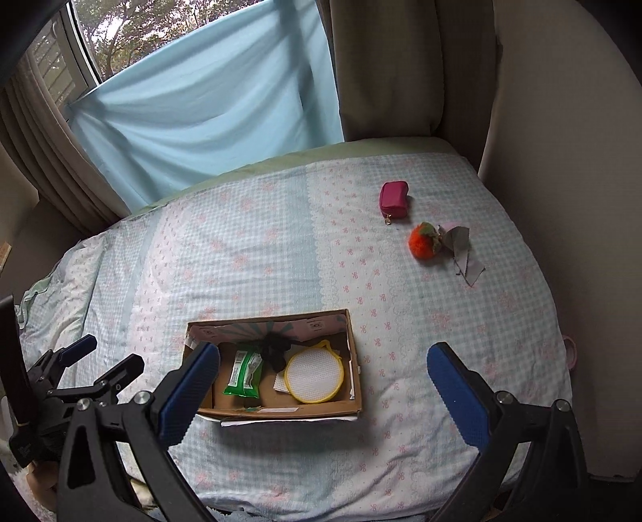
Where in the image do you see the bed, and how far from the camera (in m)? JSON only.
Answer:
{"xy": [280, 240], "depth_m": 0.623}

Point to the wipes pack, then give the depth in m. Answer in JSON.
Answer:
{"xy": [243, 373], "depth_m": 0.425}

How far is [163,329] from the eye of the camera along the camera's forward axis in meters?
0.555

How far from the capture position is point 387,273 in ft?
1.723

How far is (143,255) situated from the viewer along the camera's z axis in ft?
2.371

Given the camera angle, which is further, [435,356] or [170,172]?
[170,172]

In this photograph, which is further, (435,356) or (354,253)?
(354,253)

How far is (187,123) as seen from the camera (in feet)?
2.687

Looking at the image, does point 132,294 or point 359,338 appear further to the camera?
point 132,294

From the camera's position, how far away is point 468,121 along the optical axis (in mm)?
664

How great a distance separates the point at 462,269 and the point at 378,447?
15.89 inches

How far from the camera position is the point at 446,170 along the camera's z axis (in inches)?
25.33

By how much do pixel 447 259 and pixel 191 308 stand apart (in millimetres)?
638

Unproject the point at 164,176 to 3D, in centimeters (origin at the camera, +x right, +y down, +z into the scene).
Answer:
(-82.3, -51.5, 102.2)

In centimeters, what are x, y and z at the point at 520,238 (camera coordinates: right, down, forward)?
(51.0, -9.3, 47.5)

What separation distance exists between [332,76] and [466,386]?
1055mm

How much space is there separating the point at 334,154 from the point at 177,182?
87.0 cm

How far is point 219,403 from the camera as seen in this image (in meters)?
0.434

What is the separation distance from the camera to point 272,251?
0.612 m
